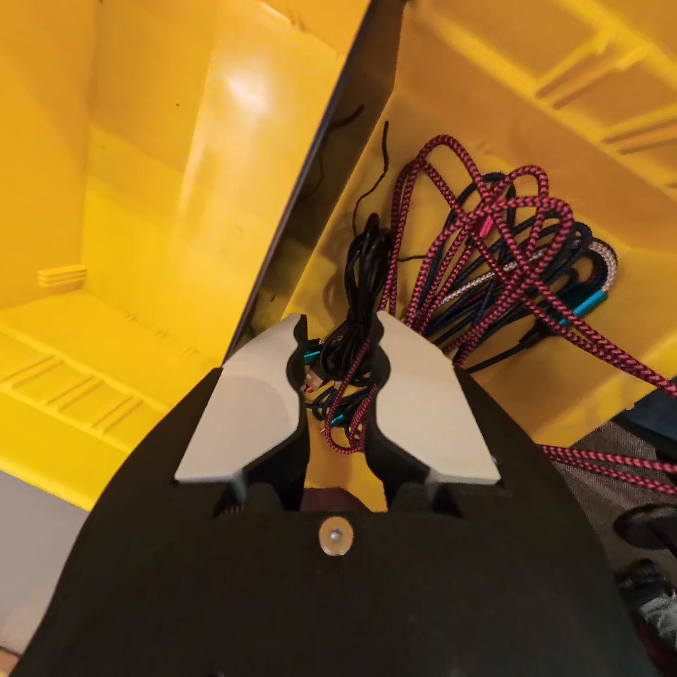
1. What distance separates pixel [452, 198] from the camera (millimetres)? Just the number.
126
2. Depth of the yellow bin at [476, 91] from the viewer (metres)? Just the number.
0.091
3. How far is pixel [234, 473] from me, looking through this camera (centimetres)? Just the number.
6.2
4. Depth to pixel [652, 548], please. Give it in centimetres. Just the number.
110.3
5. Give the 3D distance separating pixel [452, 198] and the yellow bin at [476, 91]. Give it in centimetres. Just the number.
3.9
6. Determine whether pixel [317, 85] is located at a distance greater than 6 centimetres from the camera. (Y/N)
Y
